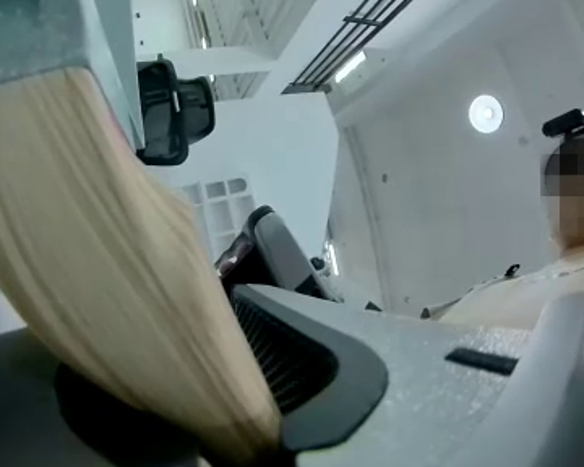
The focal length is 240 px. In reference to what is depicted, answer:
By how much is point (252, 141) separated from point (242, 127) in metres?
0.251

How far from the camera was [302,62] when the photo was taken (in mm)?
2498

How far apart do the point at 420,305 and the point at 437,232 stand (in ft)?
5.938

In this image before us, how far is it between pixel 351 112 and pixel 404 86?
1371 mm

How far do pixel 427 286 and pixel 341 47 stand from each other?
528.5 centimetres

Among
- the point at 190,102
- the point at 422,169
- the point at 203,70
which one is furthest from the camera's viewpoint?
the point at 422,169

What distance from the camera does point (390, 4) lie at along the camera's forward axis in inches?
78.62

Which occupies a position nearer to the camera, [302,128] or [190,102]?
[190,102]

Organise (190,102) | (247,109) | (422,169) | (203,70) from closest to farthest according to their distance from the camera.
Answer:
(190,102) → (203,70) → (247,109) → (422,169)

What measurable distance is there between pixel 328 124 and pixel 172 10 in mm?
5325

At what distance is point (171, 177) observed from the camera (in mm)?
2703

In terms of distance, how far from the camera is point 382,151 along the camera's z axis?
5.714m

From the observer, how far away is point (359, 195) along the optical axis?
22.631 feet

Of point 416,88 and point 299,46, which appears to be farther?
point 416,88

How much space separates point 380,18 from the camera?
2.245 meters

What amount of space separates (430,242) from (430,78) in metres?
3.319

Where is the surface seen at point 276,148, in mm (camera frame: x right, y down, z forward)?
(-187, -1206, 3385)

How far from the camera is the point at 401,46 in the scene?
3243 millimetres

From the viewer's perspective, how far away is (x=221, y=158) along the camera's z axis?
3000 millimetres

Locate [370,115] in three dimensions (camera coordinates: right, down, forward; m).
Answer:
(1.999, -2.678, 5.524)

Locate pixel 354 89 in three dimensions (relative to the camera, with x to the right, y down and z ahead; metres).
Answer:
(1.480, -2.938, 4.753)

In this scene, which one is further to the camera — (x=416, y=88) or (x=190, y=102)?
(x=416, y=88)

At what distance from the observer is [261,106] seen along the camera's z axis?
3.259m
